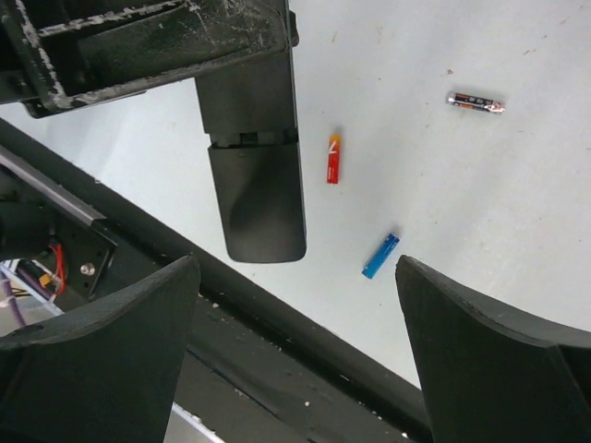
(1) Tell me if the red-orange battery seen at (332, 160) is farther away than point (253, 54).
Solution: yes
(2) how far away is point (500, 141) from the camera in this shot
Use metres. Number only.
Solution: 0.288
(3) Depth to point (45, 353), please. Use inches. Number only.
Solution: 2.4
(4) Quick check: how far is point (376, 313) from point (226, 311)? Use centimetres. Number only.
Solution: 14.7
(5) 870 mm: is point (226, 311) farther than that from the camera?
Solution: no
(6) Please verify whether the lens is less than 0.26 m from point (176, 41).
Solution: yes
